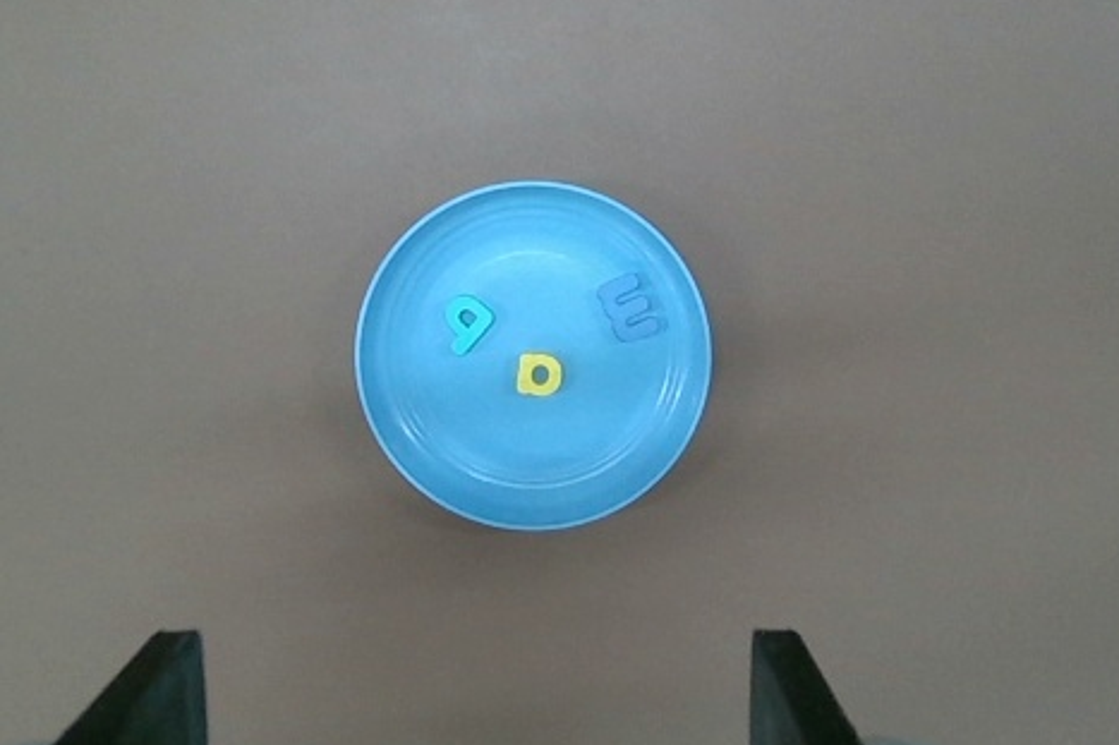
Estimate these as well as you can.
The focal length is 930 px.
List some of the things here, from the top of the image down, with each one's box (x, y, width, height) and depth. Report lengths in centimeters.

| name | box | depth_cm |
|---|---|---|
| blue plate | [355, 182, 357, 347] | 53.0 |
| teal letter P | [446, 295, 48, 62] | 52.7 |
| small yellow plastic piece | [518, 352, 45, 46] | 53.0 |

